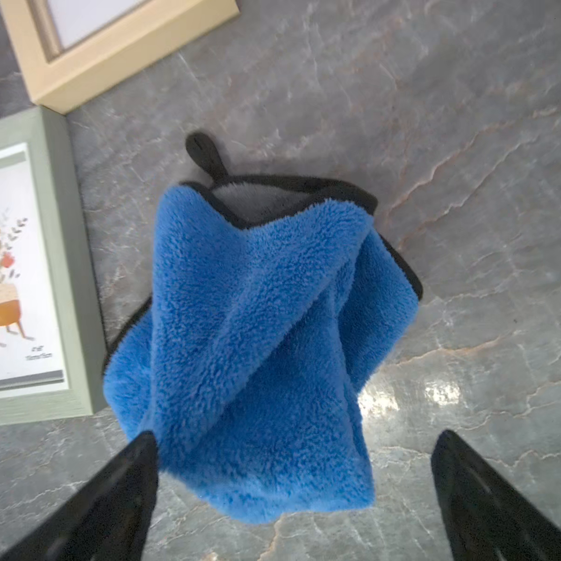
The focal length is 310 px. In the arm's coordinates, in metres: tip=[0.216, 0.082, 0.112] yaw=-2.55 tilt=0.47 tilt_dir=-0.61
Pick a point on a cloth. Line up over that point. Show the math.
Cloth: pixel (260, 340)
Going straight down, the gripper lands at: (308, 447)
Gap right in the picture ≈ -0.018 m
Gap up in the picture ≈ 0.030 m
Picture right, in the arm's axes = (cos(yaw), sin(yaw)) = (cos(-2.55), sin(-2.55)) = (-0.830, -0.558)
Picture up, in the arm's axes = (-sin(yaw), cos(yaw)) = (0.558, -0.830)
Move = gap right × picture right + gap up × picture up = -0.018 × (-0.830, -0.558) + 0.030 × (0.558, -0.830) = (0.032, -0.015) m
Goal = tip + move = (0.216, 0.082) + (0.032, -0.015) = (0.248, 0.067) m
Distance to move = √(0.032² + (-0.015)²) = 0.035 m
Already lined up (within 0.02 m)? 0.035 ≥ 0.02, so no
